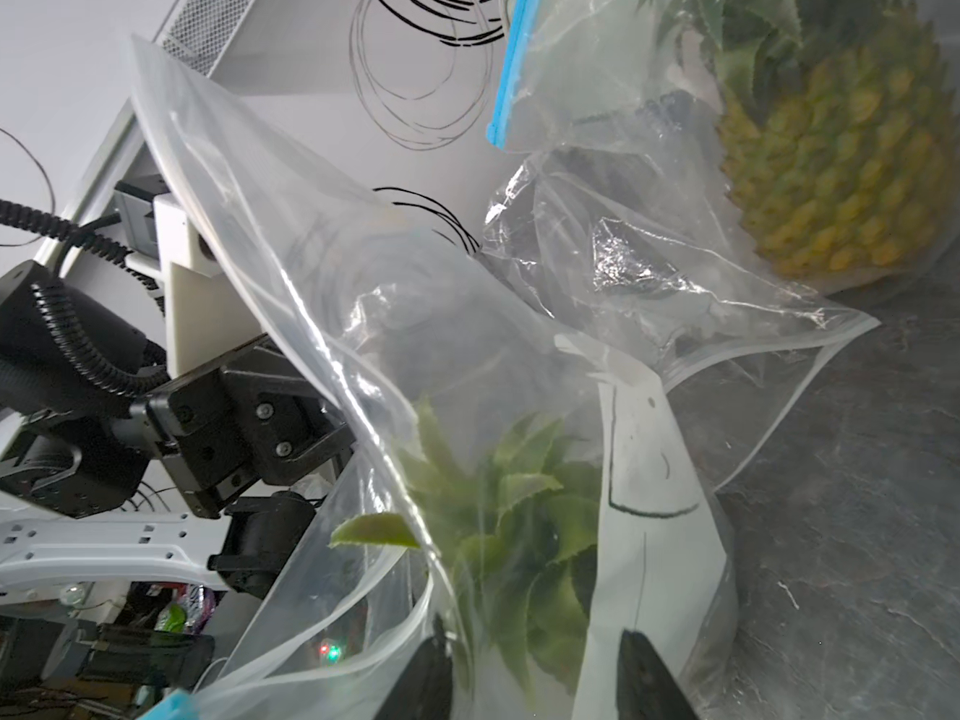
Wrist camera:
Is the pineapple at a distance of at most 380 millimetres from the gripper's fingertips, in a straight line? Answer yes or no.
Yes.
As seen in this image, should the gripper go up or down to move away from the bag seen at (x=872, y=66)?
Down.
In this photo, is the gripper on the left or the right side of the bag seen at (x=872, y=66)?
Left.
